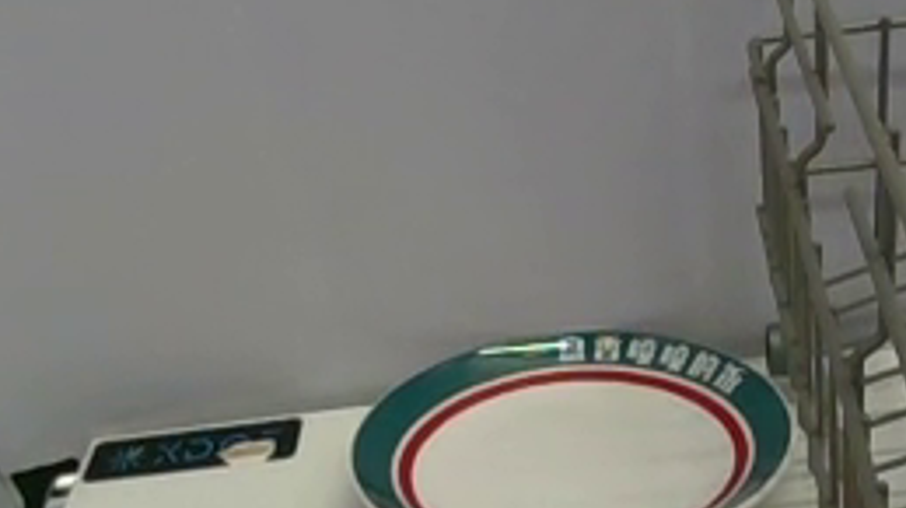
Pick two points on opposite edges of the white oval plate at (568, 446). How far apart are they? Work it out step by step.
True size ≈ 19.4 cm
Edge pixels: (356, 481), (789, 419)
Apparent size = √((789 − 356)² + (481 − 419)²) = 437 px
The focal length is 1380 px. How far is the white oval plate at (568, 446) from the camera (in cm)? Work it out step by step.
Distance = focal length × true size / apparent size = 1380 × 19.4 / 437 = 61.3 cm
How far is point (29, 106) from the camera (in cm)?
60.5
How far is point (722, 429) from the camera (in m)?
0.633
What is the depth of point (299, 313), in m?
0.682
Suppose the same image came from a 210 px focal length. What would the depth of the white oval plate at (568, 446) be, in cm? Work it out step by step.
Distance = focal length × true size / apparent size = 210 × 19.4 / 437 = 9.3 cm
